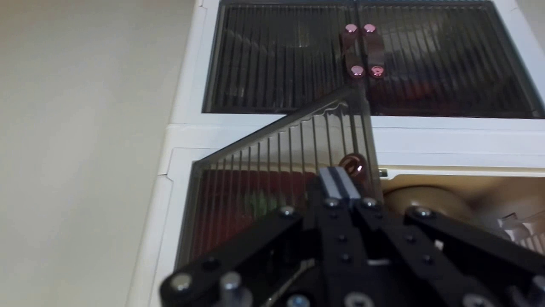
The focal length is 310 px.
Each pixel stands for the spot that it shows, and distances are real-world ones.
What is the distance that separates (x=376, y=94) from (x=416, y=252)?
0.310m

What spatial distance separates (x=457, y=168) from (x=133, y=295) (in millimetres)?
338

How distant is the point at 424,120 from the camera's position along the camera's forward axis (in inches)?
13.79

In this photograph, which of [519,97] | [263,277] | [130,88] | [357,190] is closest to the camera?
[263,277]

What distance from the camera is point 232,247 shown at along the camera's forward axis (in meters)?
0.099

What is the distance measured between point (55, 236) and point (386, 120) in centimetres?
56.3

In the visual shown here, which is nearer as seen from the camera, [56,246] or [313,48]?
[313,48]

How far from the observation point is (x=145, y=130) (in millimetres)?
650

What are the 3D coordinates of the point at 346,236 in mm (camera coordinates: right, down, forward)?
(23, 26, 99)

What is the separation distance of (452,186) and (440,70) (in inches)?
6.14

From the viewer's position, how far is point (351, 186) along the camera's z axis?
0.482 feet

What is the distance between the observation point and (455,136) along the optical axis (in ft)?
1.116

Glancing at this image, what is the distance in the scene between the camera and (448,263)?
8.9cm

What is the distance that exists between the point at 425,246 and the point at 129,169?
23.91 inches

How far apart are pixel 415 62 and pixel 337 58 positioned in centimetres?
9.9

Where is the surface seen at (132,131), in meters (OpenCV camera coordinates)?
(-0.292, -0.047, 0.650)

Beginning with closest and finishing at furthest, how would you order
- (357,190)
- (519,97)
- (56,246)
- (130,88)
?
(357,190), (519,97), (56,246), (130,88)

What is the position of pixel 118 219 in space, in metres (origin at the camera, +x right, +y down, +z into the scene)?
(-0.277, 0.116, 0.558)

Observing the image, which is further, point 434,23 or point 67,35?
point 67,35

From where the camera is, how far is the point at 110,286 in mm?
503

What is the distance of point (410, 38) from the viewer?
0.419 metres

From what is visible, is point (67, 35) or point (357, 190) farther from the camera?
point (67, 35)

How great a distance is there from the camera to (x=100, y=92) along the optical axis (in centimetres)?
69.9
